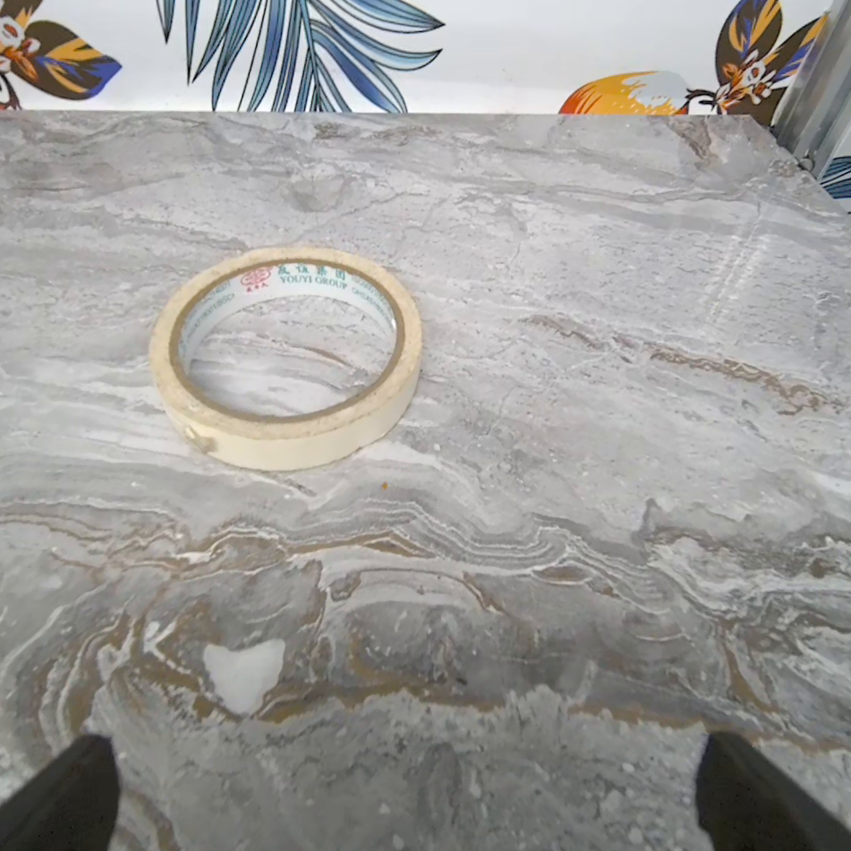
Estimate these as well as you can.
Input: If the left half of the photo were blacked out, could you still see the tape roll?
Output: No.
Input: Is more or less of the tape roll found on the photo's right half than on its left half?
Output: Less.
